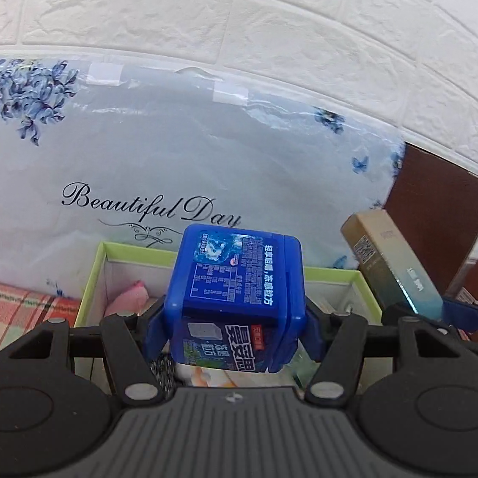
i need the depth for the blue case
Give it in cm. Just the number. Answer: 11.3
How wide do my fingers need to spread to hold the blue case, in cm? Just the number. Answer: 5.3
